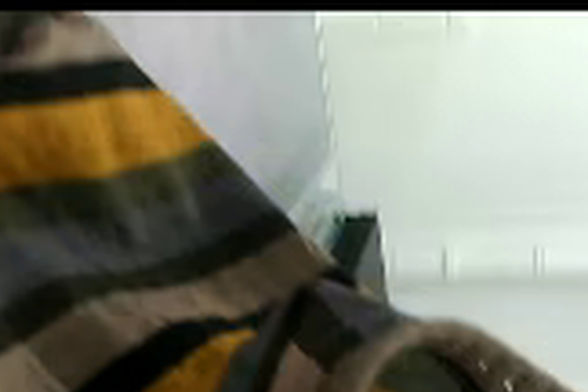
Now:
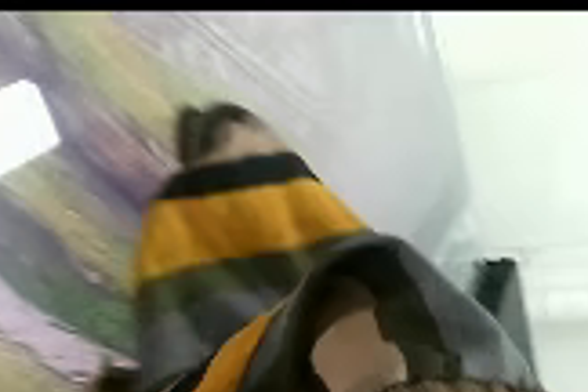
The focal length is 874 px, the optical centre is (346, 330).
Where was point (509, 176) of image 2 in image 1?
[370, 128]
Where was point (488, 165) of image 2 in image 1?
[347, 115]
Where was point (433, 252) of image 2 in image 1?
[291, 205]
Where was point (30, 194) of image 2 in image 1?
out of view
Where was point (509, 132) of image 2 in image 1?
[372, 81]
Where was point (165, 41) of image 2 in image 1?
out of view
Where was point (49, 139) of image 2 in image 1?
out of view
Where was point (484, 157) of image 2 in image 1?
[344, 107]
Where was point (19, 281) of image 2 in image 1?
out of view
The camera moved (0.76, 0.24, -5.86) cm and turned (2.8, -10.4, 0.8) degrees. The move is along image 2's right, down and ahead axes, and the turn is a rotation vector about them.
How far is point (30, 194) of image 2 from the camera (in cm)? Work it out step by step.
In image 1: out of view, so can't triangulate
Estimated depth ≈ 32.7 cm
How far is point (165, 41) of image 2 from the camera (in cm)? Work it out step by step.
In image 1: out of view, so can't triangulate
Estimated depth ≈ 41.4 cm
